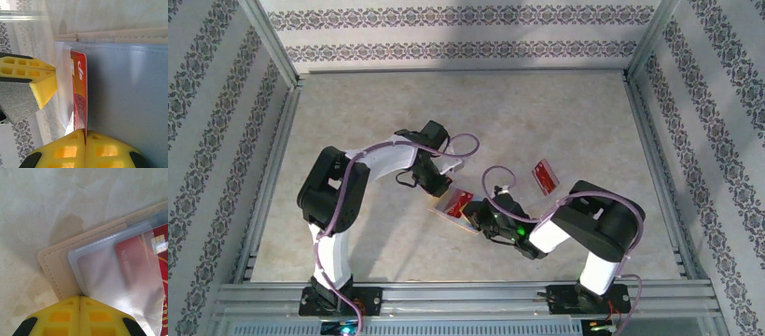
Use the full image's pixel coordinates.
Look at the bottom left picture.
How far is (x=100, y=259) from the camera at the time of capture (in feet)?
0.284

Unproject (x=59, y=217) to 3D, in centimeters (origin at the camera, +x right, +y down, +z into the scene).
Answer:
(-1.4, -2.0, 7.9)

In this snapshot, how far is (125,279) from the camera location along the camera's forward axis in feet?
0.298

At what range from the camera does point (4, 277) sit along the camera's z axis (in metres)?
0.080

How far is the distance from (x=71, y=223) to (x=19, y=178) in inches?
1.40

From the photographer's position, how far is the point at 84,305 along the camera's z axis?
0.076 m

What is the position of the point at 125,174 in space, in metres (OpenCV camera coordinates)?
(0.025, -0.046, 0.083)

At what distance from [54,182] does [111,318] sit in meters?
0.076

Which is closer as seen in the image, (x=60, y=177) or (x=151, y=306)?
(x=60, y=177)

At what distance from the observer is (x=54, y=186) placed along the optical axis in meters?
0.075

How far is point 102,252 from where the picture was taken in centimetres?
8.6

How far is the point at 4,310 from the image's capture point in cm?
8.5

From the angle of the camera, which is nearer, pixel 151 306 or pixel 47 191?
pixel 47 191

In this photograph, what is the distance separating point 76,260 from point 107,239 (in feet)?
0.075

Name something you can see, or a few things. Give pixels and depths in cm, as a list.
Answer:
- card holder [51,268]: 8.6 cm

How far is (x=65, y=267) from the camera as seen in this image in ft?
0.287

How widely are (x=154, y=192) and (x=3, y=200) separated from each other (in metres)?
0.091
